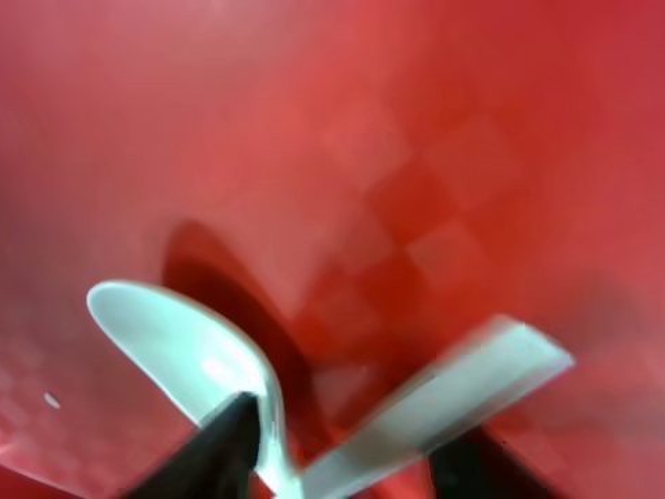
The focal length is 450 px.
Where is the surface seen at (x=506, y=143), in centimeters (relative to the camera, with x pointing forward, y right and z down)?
(6.9, 2.7, -1.7)

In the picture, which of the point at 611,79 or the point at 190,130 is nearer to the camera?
the point at 611,79

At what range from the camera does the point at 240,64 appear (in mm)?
76

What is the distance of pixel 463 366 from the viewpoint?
8.9cm

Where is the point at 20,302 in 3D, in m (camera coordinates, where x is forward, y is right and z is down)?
(0.127, -0.087, 0.015)

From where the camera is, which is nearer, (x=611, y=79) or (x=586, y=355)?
(x=611, y=79)

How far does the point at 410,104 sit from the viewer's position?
0.233ft

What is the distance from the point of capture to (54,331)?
0.13m

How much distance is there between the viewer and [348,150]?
7.8 centimetres

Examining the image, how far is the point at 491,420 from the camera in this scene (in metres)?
0.10

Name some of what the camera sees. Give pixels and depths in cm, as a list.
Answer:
- blurred fork (445, 395): 8.8 cm

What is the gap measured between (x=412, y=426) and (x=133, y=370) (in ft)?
0.26

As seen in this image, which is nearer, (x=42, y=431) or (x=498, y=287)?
(x=498, y=287)

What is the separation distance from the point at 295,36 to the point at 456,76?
2.6 cm

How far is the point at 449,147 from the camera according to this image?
72mm

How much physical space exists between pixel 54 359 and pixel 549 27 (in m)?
0.15

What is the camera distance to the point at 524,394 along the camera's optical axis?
0.09 m

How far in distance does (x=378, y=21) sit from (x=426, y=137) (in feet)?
0.06
